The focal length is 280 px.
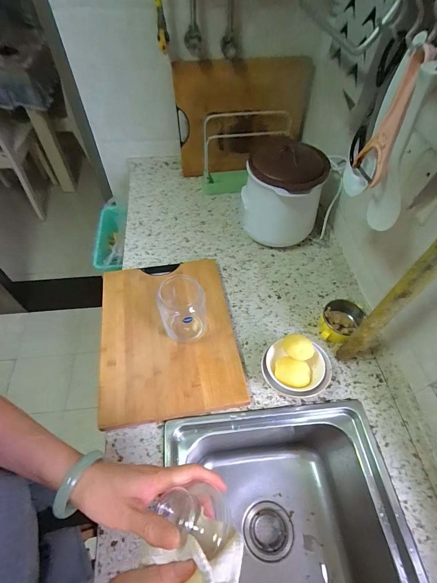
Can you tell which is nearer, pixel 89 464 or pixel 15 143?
pixel 89 464

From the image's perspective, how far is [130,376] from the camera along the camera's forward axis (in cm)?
56.0

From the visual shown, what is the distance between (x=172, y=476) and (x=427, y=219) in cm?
56.4

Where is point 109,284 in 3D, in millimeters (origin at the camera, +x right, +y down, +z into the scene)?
(-268, -8, 712)

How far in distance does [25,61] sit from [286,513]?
2.433 m

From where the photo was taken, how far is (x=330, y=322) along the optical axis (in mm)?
641

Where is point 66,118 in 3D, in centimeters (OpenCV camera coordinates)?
(-87.2, -96.8, 179.6)

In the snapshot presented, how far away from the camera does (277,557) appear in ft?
1.759

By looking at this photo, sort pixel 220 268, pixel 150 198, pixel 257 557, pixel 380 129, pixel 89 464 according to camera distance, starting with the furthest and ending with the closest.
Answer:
pixel 150 198, pixel 220 268, pixel 257 557, pixel 380 129, pixel 89 464

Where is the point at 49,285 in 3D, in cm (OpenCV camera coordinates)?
(-98.6, -1.7, 168.2)

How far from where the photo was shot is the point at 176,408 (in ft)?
1.711

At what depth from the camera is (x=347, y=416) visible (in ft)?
1.756

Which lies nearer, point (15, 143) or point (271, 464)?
point (271, 464)

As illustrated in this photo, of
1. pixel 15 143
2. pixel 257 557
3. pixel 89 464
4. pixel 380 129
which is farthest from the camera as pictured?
pixel 15 143

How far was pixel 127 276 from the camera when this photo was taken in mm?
731

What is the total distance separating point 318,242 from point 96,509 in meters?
0.810

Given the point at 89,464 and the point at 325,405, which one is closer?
the point at 89,464

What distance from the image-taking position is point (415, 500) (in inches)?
17.44

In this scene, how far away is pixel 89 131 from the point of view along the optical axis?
1007 millimetres

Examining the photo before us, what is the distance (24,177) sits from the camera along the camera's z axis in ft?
6.071

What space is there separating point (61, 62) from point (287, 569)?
137.7 centimetres

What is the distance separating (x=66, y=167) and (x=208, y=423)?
7.275 ft

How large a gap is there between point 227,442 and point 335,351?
12.63 inches
